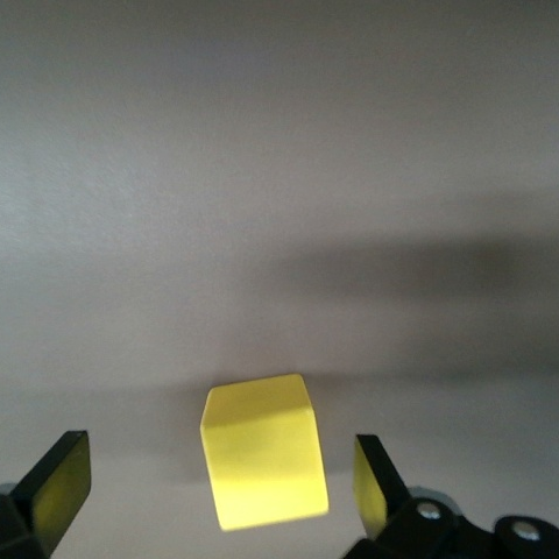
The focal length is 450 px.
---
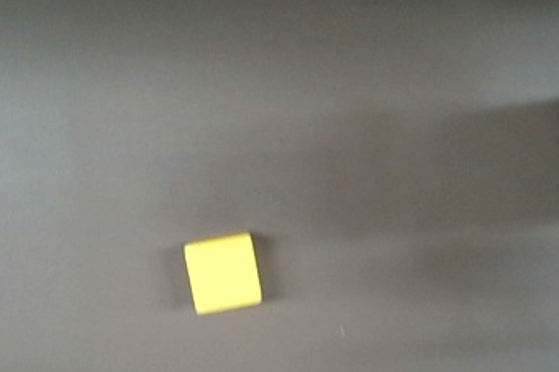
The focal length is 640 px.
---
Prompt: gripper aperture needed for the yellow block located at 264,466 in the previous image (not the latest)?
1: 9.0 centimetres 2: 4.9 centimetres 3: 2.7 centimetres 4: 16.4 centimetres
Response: 2: 4.9 centimetres

